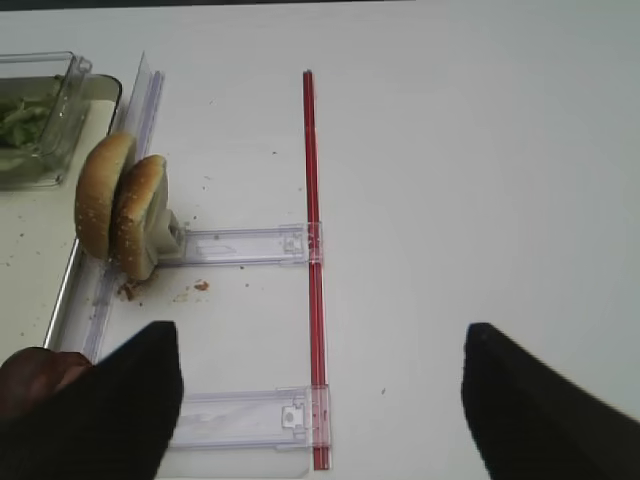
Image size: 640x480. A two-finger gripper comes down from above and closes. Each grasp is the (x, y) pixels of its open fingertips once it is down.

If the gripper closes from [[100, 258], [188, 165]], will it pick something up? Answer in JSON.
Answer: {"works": false, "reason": "slips"}

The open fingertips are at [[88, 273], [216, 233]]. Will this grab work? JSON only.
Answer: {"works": false, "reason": "misses"}

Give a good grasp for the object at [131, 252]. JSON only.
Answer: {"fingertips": [[71, 184], [175, 213]]}

